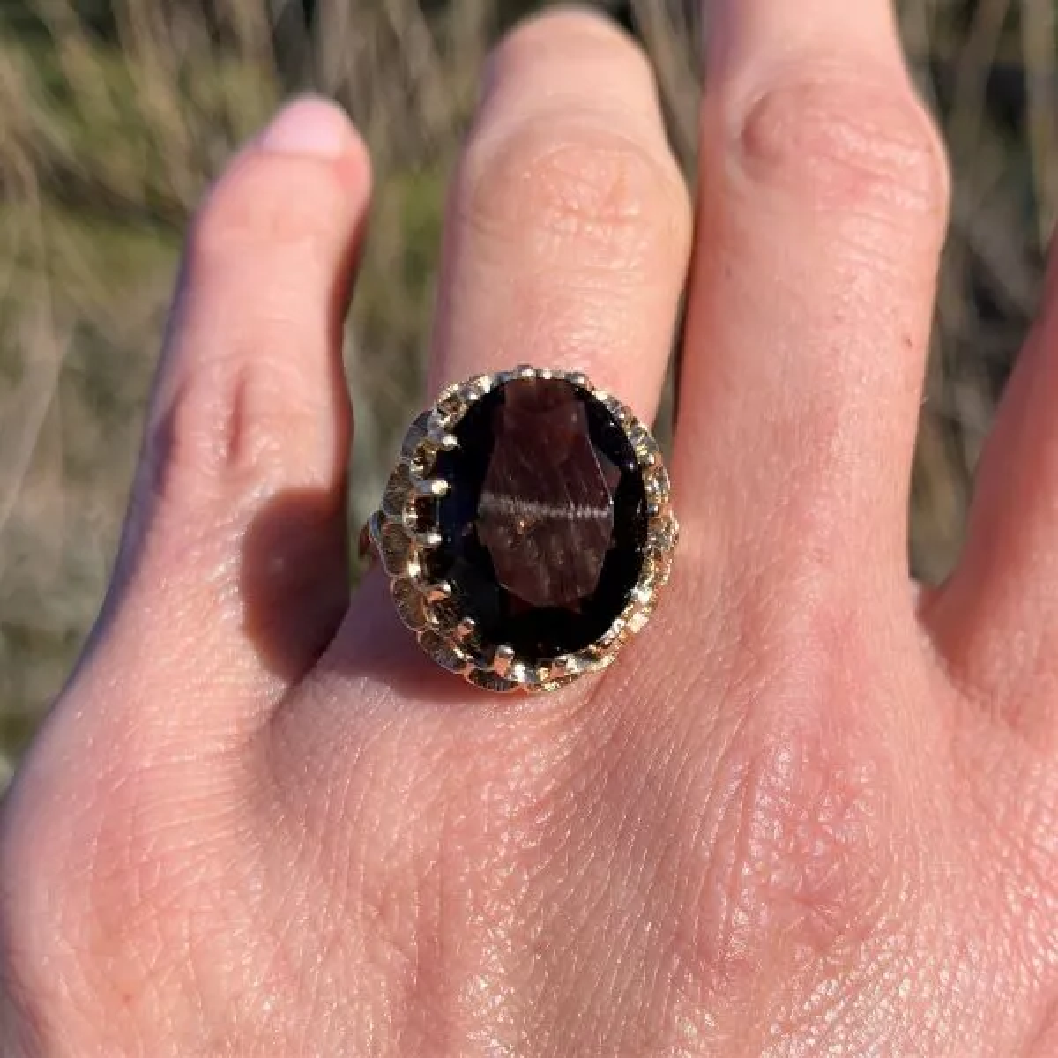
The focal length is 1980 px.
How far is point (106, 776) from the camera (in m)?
0.16
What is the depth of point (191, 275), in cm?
18.5
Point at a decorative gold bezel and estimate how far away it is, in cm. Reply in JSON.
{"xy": [438, 598], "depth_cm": 15.4}
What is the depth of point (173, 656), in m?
0.17
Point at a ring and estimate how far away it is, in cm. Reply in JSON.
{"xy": [524, 529], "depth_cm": 15.1}
